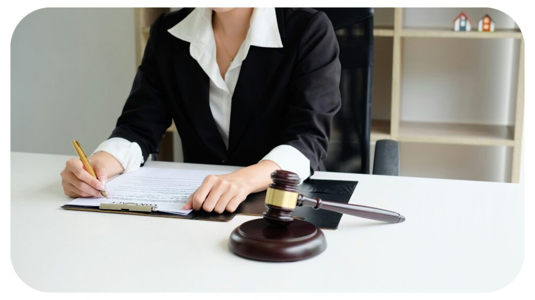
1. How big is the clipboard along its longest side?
1.5 feet
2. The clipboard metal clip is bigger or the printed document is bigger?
the printed document
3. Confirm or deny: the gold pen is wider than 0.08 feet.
nope
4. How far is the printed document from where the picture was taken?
4.6 feet
